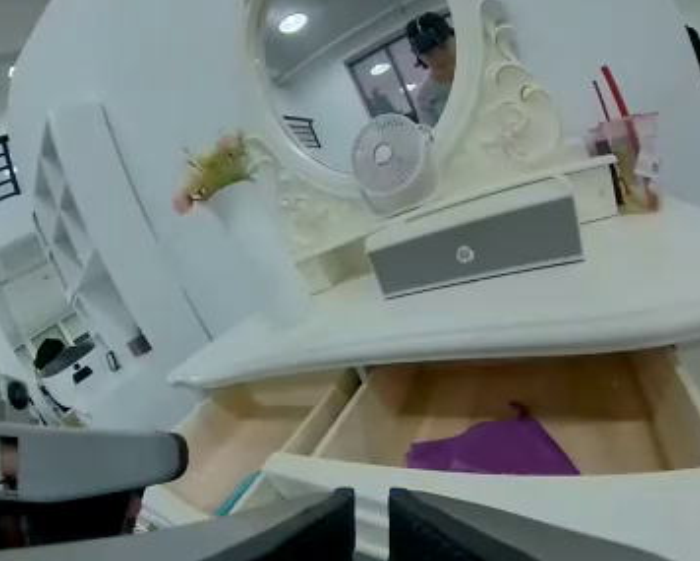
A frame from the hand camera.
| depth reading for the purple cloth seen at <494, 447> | 24.2 centimeters |
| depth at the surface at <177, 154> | 97.4 centimeters |
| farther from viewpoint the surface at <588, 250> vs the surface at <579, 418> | the surface at <588, 250> |
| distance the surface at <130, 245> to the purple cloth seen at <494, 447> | 141.1 centimeters |
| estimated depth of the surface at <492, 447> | 24.3 centimeters |
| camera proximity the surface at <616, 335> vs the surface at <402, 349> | the surface at <616, 335> |
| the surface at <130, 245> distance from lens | 111.6 centimeters |
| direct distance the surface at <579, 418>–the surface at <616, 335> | 13.9 centimeters |
